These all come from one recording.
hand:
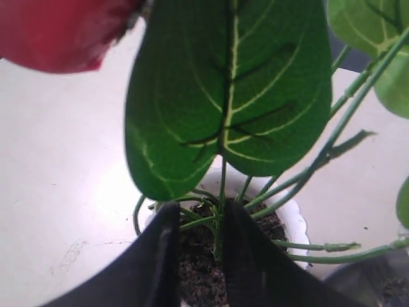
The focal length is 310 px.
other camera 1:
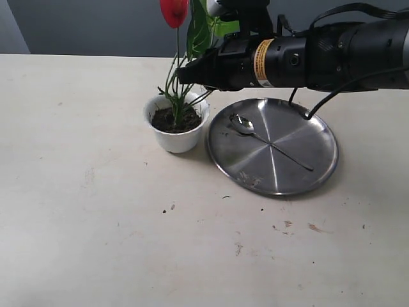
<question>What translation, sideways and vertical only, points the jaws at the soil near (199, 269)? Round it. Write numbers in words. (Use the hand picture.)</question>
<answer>left: zero inches, down: five inches</answer>
